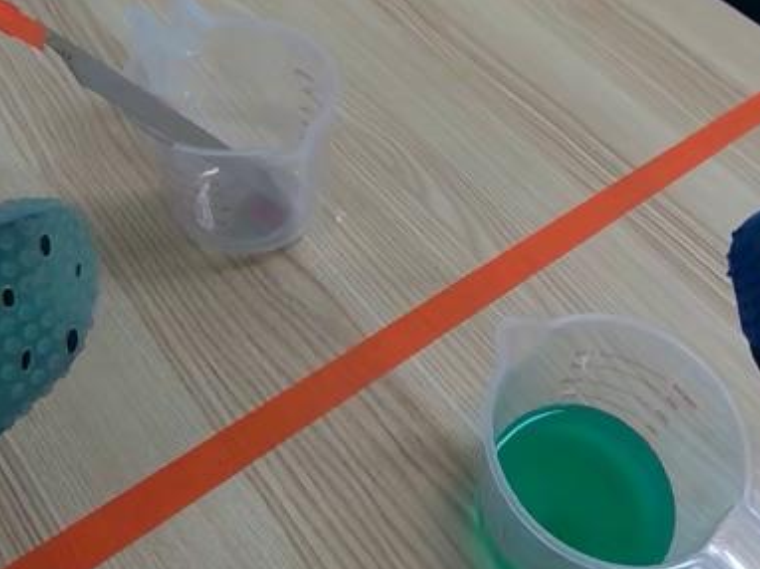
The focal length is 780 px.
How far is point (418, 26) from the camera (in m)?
0.527
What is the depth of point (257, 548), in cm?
30.2
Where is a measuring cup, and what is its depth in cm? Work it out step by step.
Pixel: (249, 78)
Opposite edges: (198, 241), (241, 18)
Span in pixels = √((241 - 198)² + (241 - 18)²) = 227 px
Real span ≈ 10.8 cm
Depth = focal length × real span / span in pixels = 780 × 10.8 / 227 = 37.1 cm
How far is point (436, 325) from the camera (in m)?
0.380
